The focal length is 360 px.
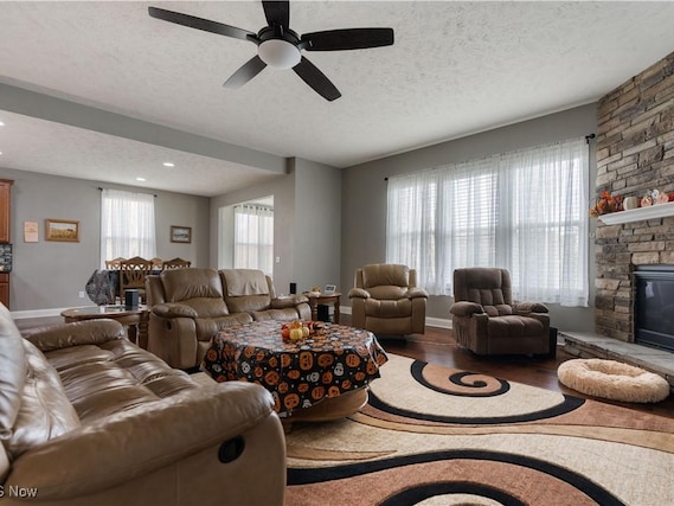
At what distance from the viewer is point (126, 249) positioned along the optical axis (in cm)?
743

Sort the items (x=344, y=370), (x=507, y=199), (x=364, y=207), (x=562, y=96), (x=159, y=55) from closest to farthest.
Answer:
(x=344, y=370) < (x=159, y=55) < (x=562, y=96) < (x=507, y=199) < (x=364, y=207)

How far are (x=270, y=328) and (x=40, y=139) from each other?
434 centimetres

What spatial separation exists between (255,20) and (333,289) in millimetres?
3545

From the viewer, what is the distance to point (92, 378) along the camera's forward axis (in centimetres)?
163

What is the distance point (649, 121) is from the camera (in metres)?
3.27

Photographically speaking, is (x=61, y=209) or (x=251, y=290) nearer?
(x=251, y=290)

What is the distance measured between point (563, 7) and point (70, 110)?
4.88 meters

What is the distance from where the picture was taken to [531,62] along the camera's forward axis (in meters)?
3.13

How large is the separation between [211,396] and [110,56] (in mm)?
3445

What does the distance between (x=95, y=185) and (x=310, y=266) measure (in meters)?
4.54

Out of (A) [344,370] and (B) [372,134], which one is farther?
(B) [372,134]

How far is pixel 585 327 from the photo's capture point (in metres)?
3.94

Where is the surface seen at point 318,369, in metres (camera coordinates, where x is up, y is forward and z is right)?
(-0.65, 1.99, -0.10)

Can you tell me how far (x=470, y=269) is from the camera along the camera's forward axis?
13.6 ft

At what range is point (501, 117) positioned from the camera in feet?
14.5

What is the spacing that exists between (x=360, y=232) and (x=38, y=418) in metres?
5.79

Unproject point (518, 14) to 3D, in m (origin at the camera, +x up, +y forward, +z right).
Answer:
(1.73, 2.55, 1.32)

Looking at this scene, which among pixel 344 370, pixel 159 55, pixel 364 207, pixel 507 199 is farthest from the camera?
pixel 364 207

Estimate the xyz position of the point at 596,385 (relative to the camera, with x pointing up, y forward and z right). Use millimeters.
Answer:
(-953, 2496, 1867)

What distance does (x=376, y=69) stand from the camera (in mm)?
3318

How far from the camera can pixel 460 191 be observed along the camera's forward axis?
5082 millimetres

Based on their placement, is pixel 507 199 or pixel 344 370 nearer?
pixel 344 370
